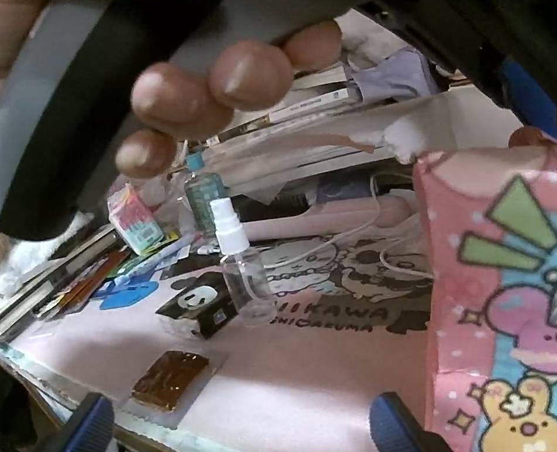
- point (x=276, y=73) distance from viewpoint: 70 mm.
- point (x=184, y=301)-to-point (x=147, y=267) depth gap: 134 mm.
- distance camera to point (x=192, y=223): 522 mm.
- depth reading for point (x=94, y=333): 312 mm.
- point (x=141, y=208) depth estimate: 471 mm.
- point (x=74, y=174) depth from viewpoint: 81 mm.
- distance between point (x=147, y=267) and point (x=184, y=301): 159 mm.
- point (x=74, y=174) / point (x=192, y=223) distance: 448 mm.
